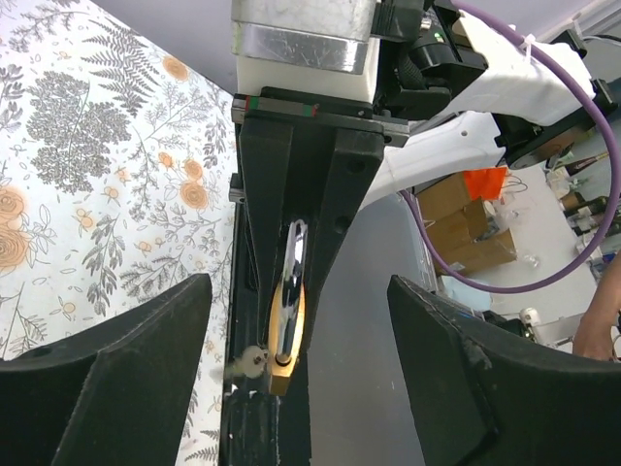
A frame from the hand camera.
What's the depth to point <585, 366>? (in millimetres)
61 mm
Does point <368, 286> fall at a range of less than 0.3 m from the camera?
nope
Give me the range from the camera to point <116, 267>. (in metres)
0.383 m
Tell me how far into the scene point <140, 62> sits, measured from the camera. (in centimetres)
51.9 cm
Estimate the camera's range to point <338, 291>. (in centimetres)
63.3 cm
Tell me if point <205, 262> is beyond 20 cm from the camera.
yep
